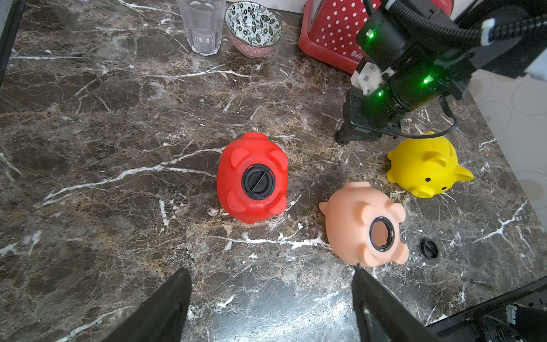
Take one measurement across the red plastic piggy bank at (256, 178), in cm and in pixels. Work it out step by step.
Real size ≈ 9.3 cm
Opposite edges: (217, 177), (287, 179)
Size in the image = √((287 - 217)² + (179 - 177)²) = 70 px
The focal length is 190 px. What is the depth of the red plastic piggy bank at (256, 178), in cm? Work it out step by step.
Distance = focal length · real size / size in the image = 190 · 9.3 / 70 = 25.2 cm
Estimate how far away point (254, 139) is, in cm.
26.5
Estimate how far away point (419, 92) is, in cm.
23.8
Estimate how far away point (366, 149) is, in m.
0.430
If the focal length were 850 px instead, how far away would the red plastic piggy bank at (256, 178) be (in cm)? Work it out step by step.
Distance = focal length · real size / size in the image = 850 · 9.3 / 70 = 112.9 cm
